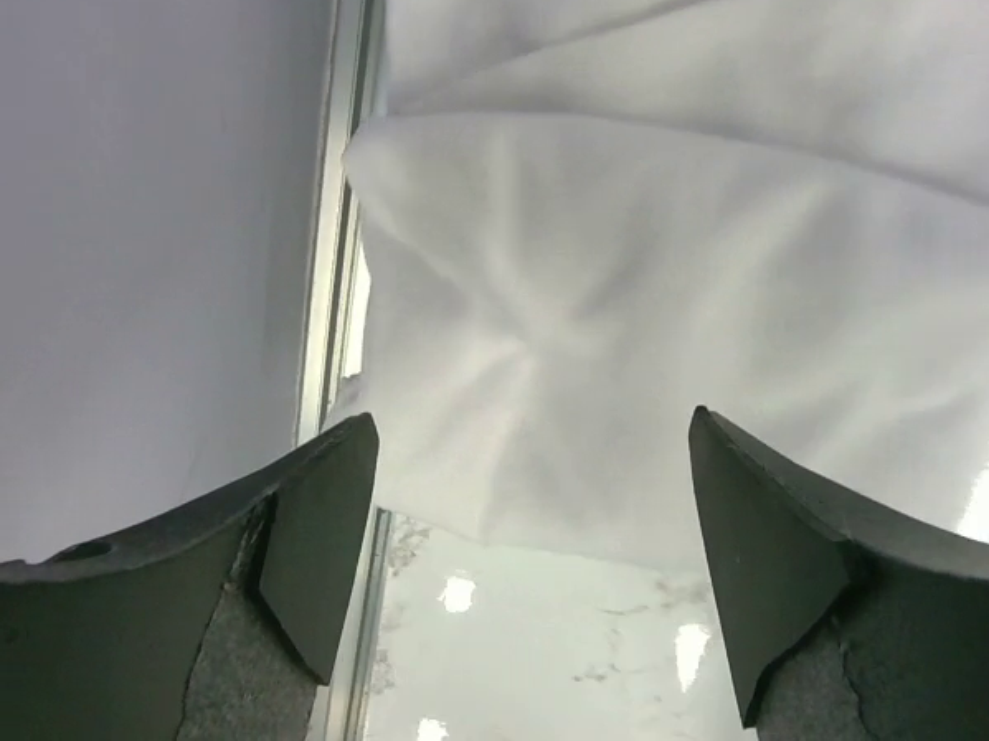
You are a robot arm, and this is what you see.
Please say distance from gripper finger tip until the white cloth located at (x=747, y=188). Report lengths in centimeters. Return JSON.

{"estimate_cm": 12.2}

